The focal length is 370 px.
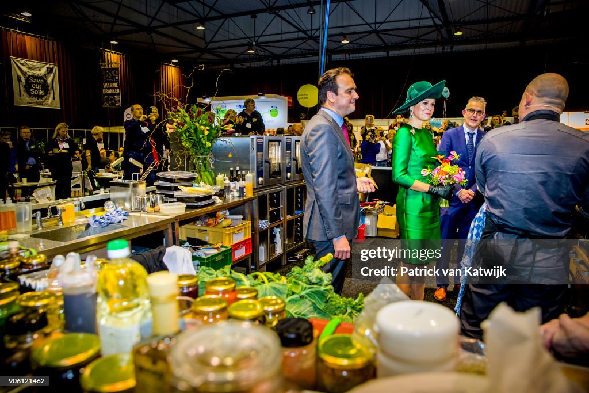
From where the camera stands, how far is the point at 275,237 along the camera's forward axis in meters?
4.94

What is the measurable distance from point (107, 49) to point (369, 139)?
10.7 meters

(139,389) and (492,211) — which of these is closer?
(139,389)

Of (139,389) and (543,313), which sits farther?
(543,313)

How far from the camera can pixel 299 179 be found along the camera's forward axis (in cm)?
556

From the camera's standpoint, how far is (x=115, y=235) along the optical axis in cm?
246

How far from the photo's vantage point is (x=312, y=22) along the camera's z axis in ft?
38.7

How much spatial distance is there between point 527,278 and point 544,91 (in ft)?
3.40

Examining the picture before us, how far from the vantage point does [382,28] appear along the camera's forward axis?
39.5 feet

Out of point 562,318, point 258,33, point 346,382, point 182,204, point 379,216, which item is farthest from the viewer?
point 258,33

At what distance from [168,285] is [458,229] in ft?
12.2

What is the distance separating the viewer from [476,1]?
9305 mm

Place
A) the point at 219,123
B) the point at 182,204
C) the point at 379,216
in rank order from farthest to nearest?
the point at 379,216 > the point at 219,123 > the point at 182,204

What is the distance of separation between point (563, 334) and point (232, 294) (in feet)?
2.65

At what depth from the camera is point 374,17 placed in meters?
11.3

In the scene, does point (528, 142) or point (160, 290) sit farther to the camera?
point (528, 142)

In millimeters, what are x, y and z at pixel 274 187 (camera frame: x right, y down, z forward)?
(-269, -121, 4840)

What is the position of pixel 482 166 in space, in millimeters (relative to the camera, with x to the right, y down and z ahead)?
(1175, -187, 2301)

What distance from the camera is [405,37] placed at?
41.9 ft

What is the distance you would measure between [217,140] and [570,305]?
157 inches

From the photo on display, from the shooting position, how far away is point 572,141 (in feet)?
6.29

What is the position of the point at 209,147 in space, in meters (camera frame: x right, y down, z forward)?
(-0.89, -0.51, 3.82)

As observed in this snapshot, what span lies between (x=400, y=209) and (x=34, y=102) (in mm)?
11887
